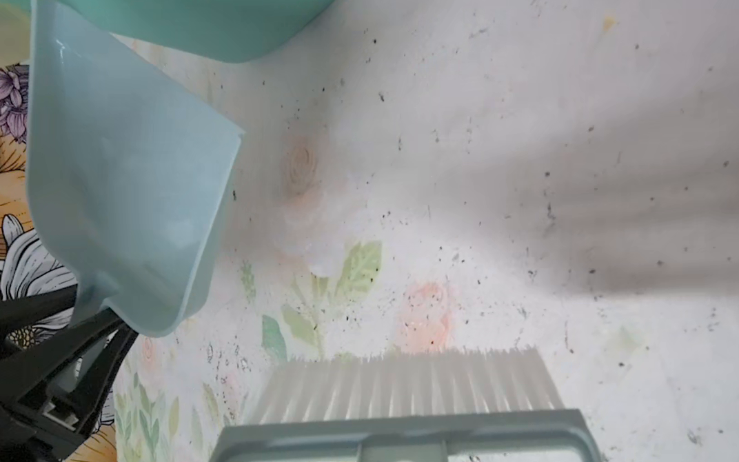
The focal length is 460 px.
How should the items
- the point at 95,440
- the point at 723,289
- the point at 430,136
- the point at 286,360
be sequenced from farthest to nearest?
the point at 95,440 → the point at 286,360 → the point at 430,136 → the point at 723,289

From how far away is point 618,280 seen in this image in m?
0.173

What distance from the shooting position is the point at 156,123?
0.238m

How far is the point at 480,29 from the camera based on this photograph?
0.231 meters

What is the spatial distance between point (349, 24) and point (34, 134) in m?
0.179

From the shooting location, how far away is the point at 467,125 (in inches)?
9.18

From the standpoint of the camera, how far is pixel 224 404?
428mm

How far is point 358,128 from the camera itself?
0.969 feet

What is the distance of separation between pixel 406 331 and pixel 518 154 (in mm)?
107

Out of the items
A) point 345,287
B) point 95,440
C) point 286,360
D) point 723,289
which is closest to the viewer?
point 723,289

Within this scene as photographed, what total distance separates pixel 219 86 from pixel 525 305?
0.344 m

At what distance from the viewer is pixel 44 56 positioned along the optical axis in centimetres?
25.1

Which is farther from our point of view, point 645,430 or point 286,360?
point 286,360

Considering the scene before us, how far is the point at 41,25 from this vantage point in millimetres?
246

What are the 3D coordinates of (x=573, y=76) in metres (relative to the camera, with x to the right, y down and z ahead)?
(0.083, -0.057, 0.194)

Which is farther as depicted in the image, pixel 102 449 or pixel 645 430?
pixel 102 449

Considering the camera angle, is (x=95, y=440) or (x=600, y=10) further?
(x=95, y=440)

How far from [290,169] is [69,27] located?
0.143 meters

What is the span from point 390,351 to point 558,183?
130 millimetres

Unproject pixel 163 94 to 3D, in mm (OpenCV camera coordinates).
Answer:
(-93, -55, 232)

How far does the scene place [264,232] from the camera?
1.242 feet

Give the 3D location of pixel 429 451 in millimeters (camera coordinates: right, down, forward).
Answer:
(15, 53, 111)
